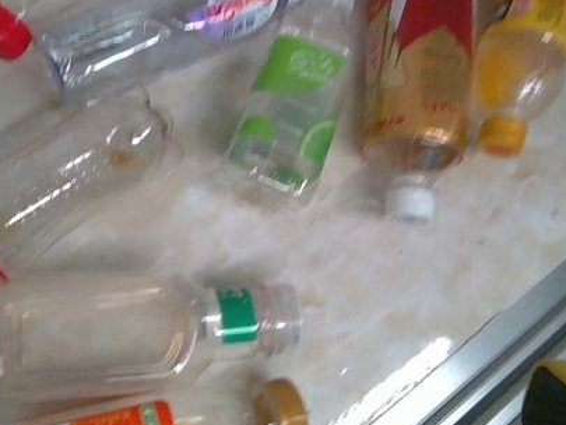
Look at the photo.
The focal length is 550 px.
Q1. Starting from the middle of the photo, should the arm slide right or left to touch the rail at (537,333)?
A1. right

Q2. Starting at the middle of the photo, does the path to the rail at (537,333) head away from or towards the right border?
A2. towards

